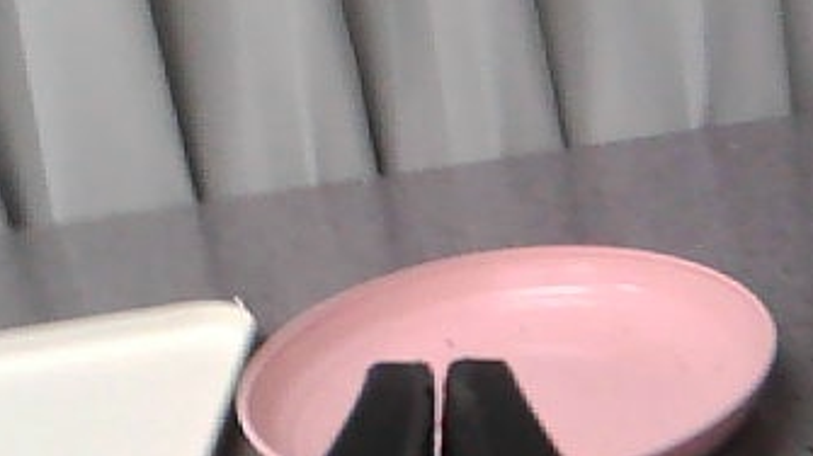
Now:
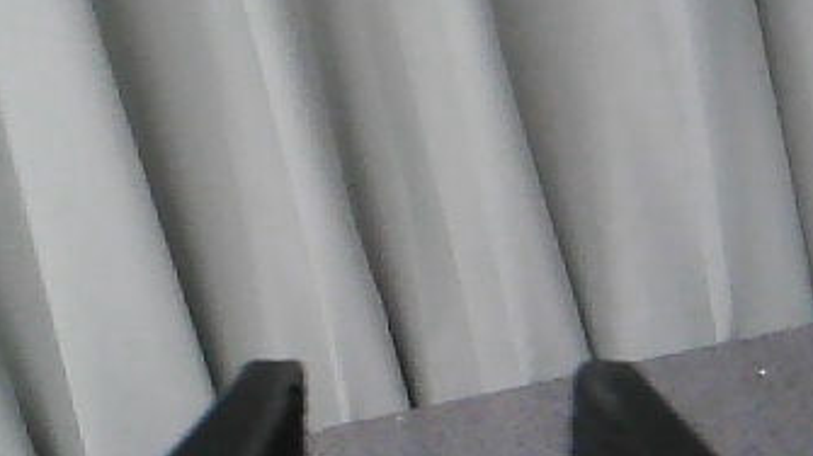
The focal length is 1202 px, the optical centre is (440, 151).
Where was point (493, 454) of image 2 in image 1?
[455, 205]
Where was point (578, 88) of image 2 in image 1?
out of view
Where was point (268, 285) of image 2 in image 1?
[242, 42]
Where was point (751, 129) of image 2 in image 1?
out of view
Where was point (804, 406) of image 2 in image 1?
[770, 166]
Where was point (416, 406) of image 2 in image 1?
[384, 179]
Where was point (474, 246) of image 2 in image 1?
[452, 15]
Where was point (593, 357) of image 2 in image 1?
[565, 141]
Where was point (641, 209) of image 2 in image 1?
out of view
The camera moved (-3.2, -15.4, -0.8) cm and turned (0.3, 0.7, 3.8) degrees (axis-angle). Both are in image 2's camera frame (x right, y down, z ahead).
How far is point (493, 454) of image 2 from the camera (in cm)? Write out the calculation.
Same point in image 1: (455, 205)
Lens distortion: small
Without the rotation = (455, 205) rotated by (-0.3, -0.7, -3.8) degrees = (444, 211)
Parallax in y = 211 - 454 = -243 px
Pixels from centre = 211 - 151 = 60 px
Depth = (focal length × move down - pixels from centre × move ahead) / parallax = (1202 × (-15.4) - 60 × (-0.8)) / (-243) = (-18510.8 - (-48)) / (-243) = -18462.8 / (-243) = 76.0 cm
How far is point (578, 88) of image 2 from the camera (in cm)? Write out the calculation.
Same point in image 1: out of view, so can't triangulate
Estimated depth ≈ 80.6 cm
